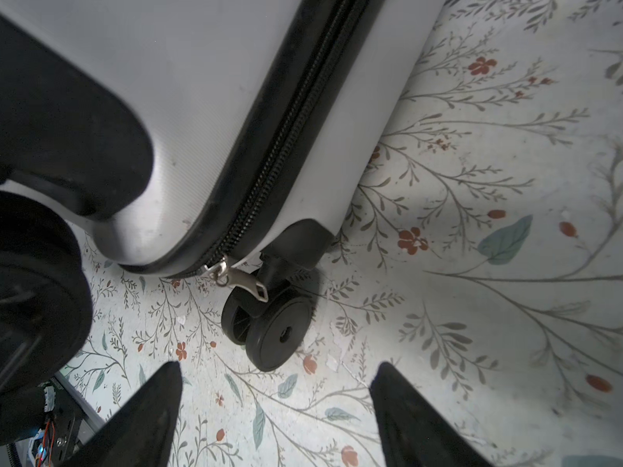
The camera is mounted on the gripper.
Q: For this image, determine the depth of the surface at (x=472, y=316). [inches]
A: 6.8
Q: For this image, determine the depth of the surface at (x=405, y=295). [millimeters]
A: 190
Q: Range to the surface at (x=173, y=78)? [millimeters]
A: 74
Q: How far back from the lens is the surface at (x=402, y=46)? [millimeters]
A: 168
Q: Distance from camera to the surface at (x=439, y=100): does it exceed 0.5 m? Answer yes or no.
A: No
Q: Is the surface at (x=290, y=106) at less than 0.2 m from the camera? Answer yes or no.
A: Yes
